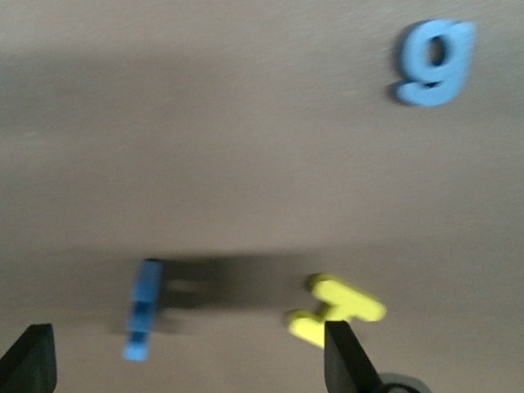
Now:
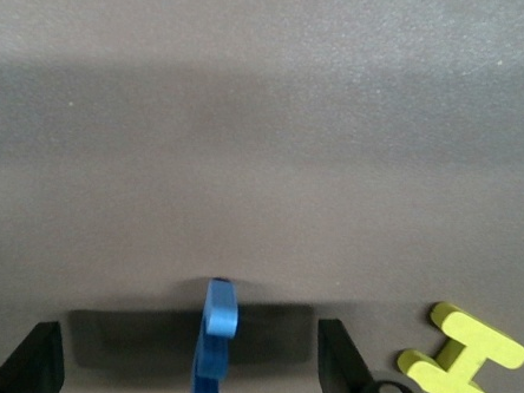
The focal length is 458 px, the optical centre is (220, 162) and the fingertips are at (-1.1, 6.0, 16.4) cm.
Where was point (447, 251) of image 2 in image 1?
[323, 232]
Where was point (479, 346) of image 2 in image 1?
[349, 305]
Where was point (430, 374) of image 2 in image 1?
[311, 326]
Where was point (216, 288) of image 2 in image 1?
[146, 266]
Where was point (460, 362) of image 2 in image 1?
[335, 317]
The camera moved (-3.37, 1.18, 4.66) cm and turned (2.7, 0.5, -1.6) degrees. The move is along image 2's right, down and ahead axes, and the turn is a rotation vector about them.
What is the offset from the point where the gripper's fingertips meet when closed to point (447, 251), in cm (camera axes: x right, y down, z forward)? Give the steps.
Same point in image 1: (323, 232)
Lens distortion: small
Corrected for the turn = (323, 232) rotated by (-2.7, -0.5, 1.6) degrees = (317, 257)
Shift in x = 317 - 447 = -130 px
Pixels from centre = 317 - 220 = 97 px
Depth = (focal length * move right - pixels from centre * move ahead) / shift = (458 * (-3.37) - 97 * 4.66) / (-130) = (-1543.46 - 452.02) / (-130) = -1995.48 / (-130) = 15.3 cm
Right of the camera = (x - centre x) * depth / focal length = (447 - 220) * 15.3 / 458 = 7.6 cm
Down from the camera = (y - centre y) * depth / focal length = (251 - 162) * 15.3 / 458 = 3.0 cm
From the fingertips = (right, down, depth) - fingertips = (7.6, 3.0, 15.3) - (-1.1, 6.0, 16.4) = (8.7, -3.0, -1.1) cm
Would the fingertips close on that exact spot? no
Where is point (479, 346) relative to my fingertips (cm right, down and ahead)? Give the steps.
Same point in image 1: (349, 305)
Lens distortion: small
Corrected for the turn = (349, 305) rotated by (-2.7, -0.5, 1.6) degrees = (342, 332)
Shift in x = 342 - 479 = -137 px
Pixels from centre = 342 - 220 = 122 px
Depth = (focal length * move right - pixels from centre * move ahead) / shift = (458 * (-3.37) - 122 * 4.66) / (-137) = (-1543.46 - 568.52) / (-137) = -2111.98 / (-137) = 15.4 cm
Right of the camera = (x - centre x) * depth / focal length = (479 - 220) * 15.4 / 458 = 8.7 cm
Down from the camera = (y - centre y) * depth / focal length = (346 - 162) * 15.4 / 458 = 6.2 cm
From the fingertips = (right, down, depth) - fingertips = (8.7, 6.2, 15.4) - (-1.1, 6.0, 16.4) = (9.8, 0.2, -1.0) cm
Would the fingertips close on that exact spot? no
